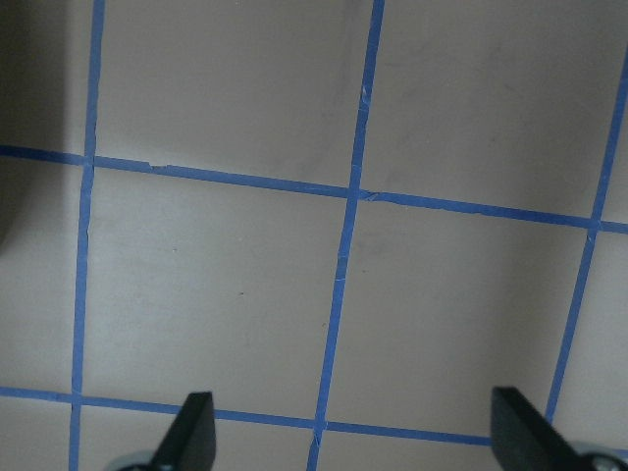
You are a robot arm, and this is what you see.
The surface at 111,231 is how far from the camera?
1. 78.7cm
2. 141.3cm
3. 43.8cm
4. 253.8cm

3.

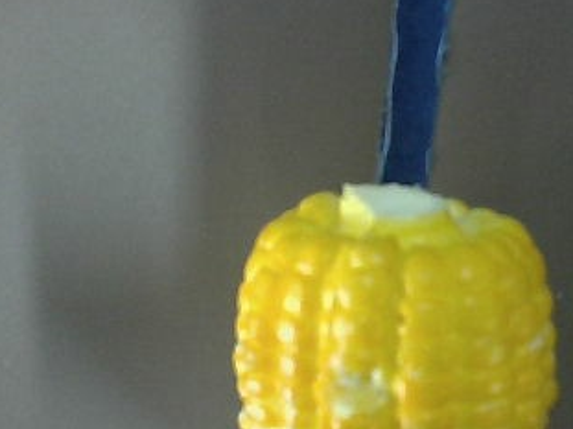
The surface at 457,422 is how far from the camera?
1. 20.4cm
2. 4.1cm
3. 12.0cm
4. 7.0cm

3.

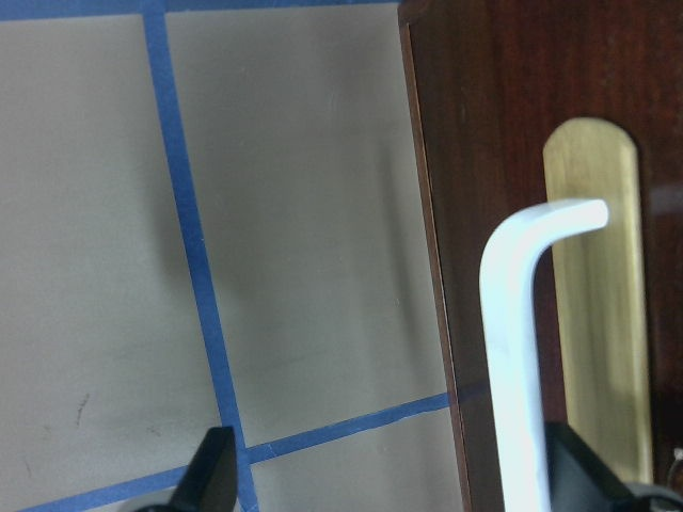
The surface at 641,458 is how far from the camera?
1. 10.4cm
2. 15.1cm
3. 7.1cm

2.

